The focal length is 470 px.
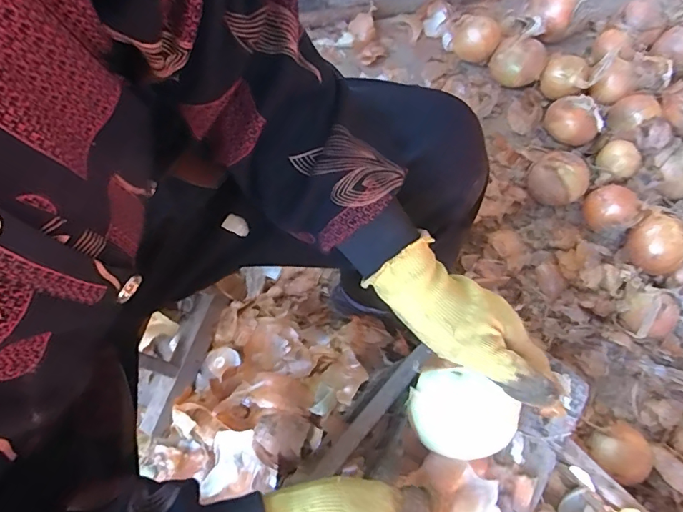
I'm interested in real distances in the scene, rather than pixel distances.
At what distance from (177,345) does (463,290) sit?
466 mm

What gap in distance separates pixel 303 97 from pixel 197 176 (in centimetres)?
10.3

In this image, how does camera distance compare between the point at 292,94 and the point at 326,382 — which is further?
the point at 326,382

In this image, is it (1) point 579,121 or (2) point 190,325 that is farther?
(1) point 579,121

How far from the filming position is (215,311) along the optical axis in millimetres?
674

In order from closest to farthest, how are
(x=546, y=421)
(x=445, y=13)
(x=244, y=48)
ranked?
1. (x=244, y=48)
2. (x=546, y=421)
3. (x=445, y=13)

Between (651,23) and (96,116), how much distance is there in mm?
966

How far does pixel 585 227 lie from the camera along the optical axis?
0.761 meters

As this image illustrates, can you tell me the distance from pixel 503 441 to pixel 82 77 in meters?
0.344

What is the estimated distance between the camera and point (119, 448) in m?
0.318

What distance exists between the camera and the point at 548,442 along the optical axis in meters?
0.400

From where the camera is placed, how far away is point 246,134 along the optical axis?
0.276 m

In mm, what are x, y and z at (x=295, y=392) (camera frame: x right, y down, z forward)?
(-61, 182, 627)

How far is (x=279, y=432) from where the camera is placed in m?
0.599

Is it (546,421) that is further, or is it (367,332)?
(367,332)

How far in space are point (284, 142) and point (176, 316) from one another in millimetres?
469

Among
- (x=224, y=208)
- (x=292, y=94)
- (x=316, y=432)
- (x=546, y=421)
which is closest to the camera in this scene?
(x=292, y=94)

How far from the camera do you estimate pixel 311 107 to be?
27.9 cm

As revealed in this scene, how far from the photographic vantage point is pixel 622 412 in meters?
0.688

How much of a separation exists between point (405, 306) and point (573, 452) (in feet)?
0.774

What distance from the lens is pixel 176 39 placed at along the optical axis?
224 millimetres

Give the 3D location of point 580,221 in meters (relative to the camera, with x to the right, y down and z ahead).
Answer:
(0.393, -0.057, 0.777)

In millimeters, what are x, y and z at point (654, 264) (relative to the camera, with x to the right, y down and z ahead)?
(466, 12, 703)
